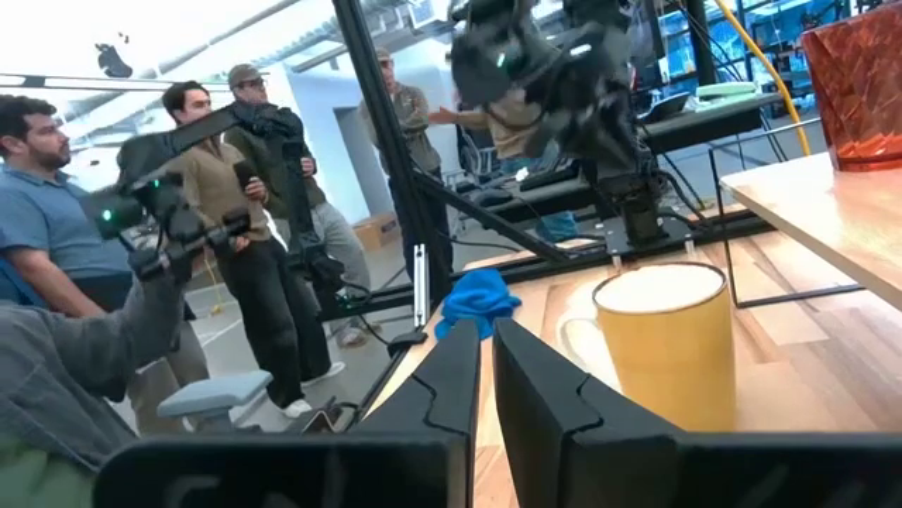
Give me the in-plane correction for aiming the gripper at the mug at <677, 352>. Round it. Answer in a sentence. Aiming the tool tip at the mug at <677, 352> without moving forward requires 0.14 meters to the right and 0.11 meters down.
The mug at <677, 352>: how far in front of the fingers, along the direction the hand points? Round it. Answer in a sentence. The axial distance from the jaws to the mug at <677, 352> is 0.16 meters.
